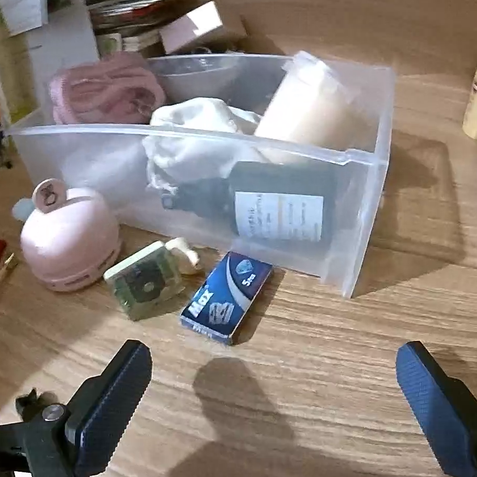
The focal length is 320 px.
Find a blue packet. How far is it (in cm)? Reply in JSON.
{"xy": [217, 308], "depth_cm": 14.6}
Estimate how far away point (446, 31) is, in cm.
25.5
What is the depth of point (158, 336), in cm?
14.3
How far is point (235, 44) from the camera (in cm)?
32.0
